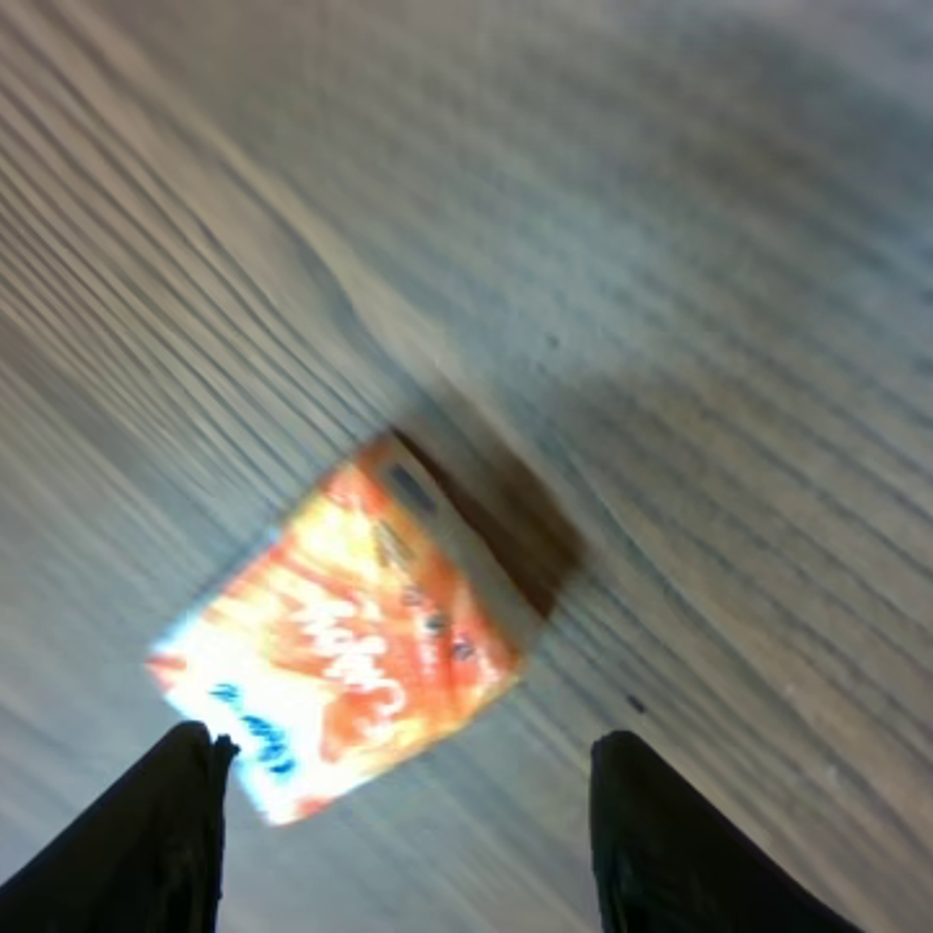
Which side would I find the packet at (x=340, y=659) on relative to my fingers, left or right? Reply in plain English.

For the packet at (x=340, y=659), it's left.

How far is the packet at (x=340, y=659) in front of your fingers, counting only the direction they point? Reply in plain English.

6.5 centimeters forward.

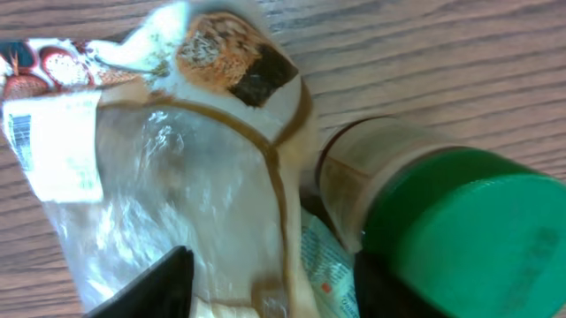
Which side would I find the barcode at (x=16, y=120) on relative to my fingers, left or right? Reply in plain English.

For the barcode at (x=16, y=120), it's left.

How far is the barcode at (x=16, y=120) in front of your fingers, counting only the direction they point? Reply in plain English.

4.1 centimeters forward.

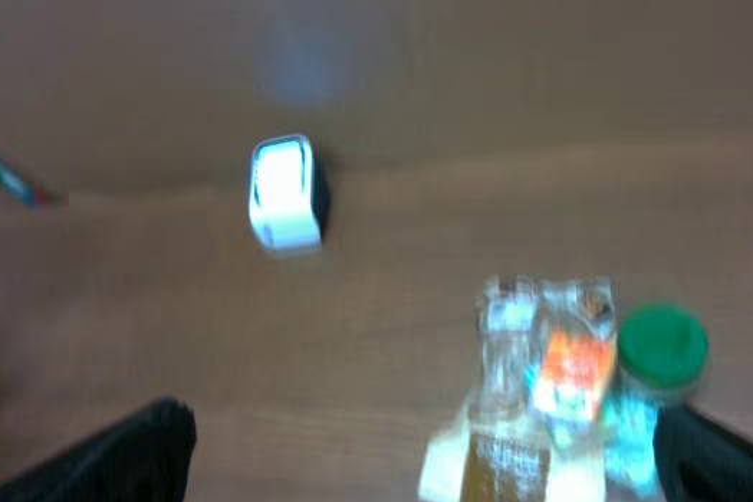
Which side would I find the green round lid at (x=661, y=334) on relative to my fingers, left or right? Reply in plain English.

For the green round lid at (x=661, y=334), it's right.

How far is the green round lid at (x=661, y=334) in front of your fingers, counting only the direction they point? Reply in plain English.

23.7 centimeters forward.

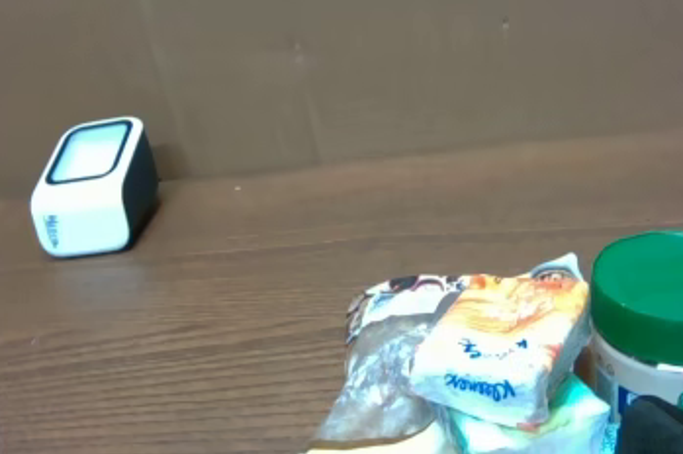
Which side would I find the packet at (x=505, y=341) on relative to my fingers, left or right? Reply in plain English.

For the packet at (x=505, y=341), it's right.

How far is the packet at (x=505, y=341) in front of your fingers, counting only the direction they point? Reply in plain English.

11.9 centimeters forward.

